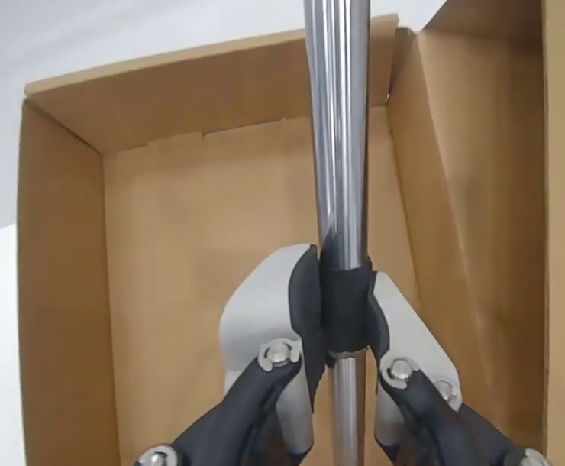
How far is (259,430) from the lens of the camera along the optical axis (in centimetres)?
7.8

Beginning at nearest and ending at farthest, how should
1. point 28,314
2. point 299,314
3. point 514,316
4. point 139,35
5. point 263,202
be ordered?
point 299,314 < point 514,316 < point 28,314 < point 263,202 < point 139,35

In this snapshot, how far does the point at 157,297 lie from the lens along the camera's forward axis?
0.24 metres

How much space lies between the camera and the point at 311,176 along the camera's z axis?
0.24 m

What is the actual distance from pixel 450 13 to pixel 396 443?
19.8 cm

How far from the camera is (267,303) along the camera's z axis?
10.3 centimetres

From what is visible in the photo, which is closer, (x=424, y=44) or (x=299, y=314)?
(x=299, y=314)

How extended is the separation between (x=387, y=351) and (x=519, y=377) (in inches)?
3.78

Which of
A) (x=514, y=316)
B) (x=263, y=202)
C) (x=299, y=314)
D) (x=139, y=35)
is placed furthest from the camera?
(x=139, y=35)

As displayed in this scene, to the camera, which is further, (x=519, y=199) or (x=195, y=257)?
(x=195, y=257)

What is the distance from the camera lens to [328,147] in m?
0.11

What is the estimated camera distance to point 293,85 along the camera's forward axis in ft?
0.71

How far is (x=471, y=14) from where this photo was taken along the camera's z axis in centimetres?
18.1

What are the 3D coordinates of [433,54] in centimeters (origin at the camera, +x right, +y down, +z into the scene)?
(7.4, -8.8, 18.2)

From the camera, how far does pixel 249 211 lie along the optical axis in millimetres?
244

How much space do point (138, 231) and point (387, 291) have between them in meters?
0.19

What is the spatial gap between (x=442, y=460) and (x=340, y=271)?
0.06 meters

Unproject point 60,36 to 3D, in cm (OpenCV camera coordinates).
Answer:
(-61.3, -54.2, 110.8)

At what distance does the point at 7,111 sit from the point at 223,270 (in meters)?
1.19

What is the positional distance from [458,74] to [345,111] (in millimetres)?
113

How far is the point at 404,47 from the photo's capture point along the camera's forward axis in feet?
0.66

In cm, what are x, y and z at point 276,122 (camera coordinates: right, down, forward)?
(-0.4, -7.2, 25.1)
